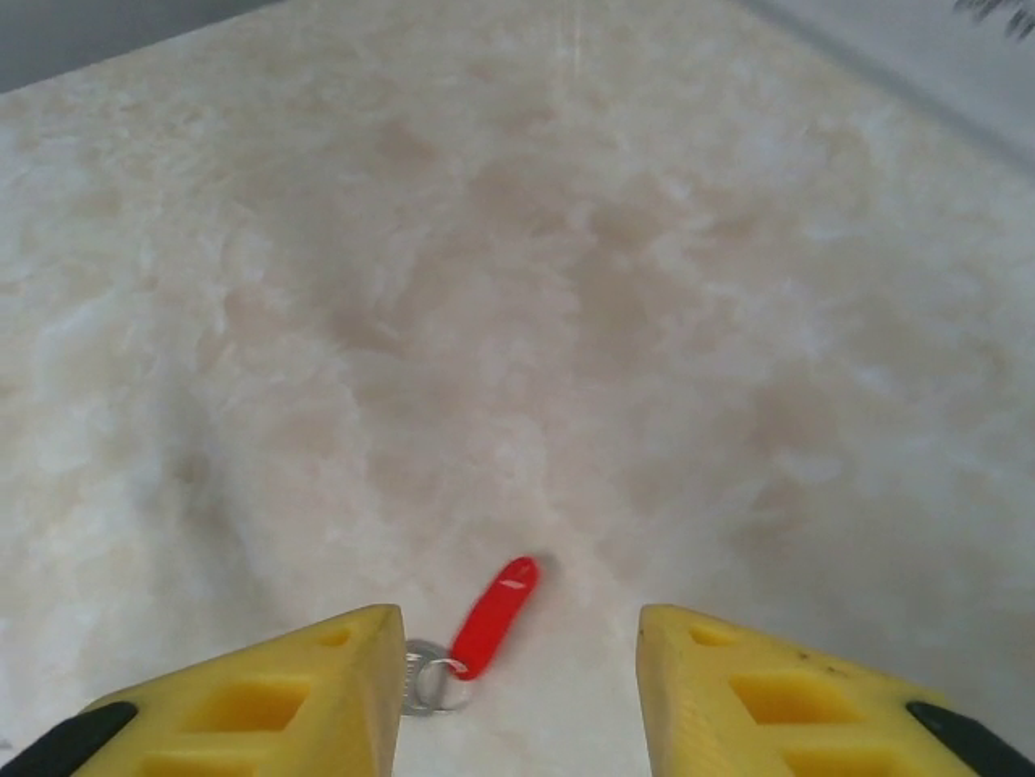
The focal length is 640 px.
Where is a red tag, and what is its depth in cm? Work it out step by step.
Pixel: (479, 638)
Opposite edges: (456, 677), (528, 556)
Apparent size = sqrt((528 - 456)^2 + (677 - 556)^2) = 141 px
True size ≈ 4.9 cm
Distance from the camera = focal length * true size / apparent size = 640 * 4.9 / 141 = 22.2 cm
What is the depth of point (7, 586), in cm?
25.0
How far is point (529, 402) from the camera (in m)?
0.283
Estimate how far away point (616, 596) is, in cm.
23.6
